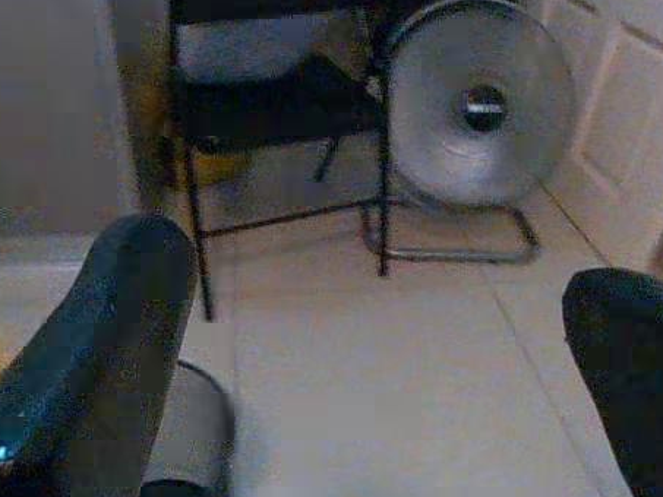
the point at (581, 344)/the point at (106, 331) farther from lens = the point at (581, 344)
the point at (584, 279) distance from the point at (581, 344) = 1.1 cm
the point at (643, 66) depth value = 118.3 cm
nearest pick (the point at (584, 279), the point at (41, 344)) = the point at (41, 344)
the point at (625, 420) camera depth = 8.6 cm
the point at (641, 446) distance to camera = 8.3 cm
